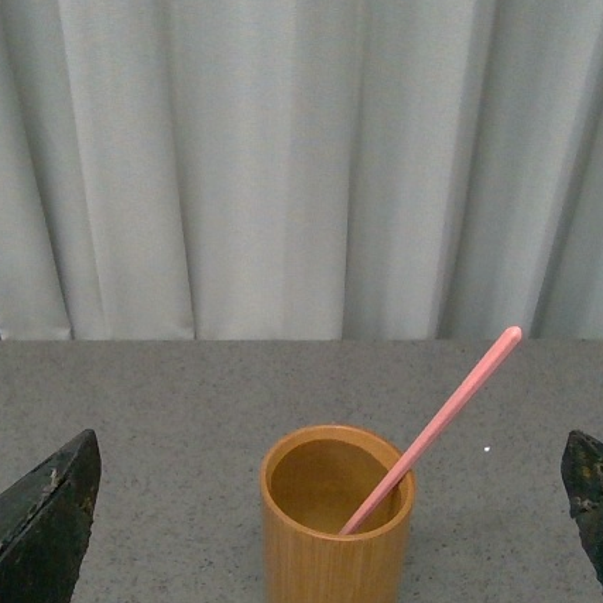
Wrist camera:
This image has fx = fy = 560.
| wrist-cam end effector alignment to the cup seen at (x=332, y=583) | Right by 1 inch, then down by 8 inches. |
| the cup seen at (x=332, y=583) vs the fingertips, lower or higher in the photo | Lower. |
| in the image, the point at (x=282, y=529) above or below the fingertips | Below. |
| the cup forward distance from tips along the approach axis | 4 inches. |
